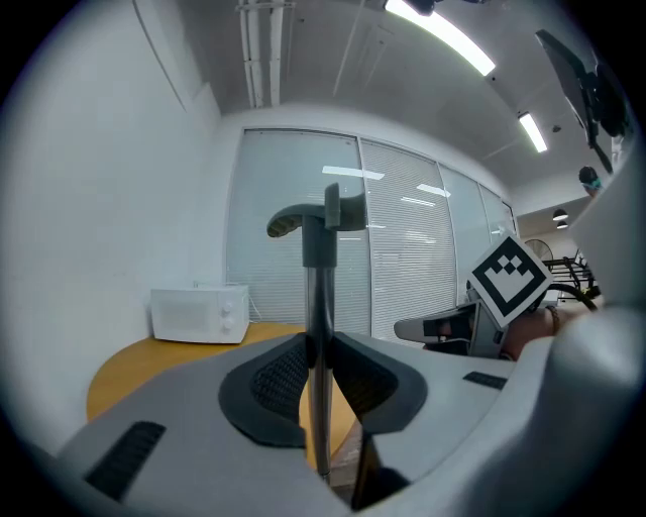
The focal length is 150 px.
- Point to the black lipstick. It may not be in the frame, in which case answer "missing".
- missing
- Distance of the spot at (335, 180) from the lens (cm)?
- around 113.8 cm
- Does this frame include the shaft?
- yes
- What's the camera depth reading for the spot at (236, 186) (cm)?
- around 100.0 cm
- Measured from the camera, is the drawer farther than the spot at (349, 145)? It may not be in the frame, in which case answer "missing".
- missing
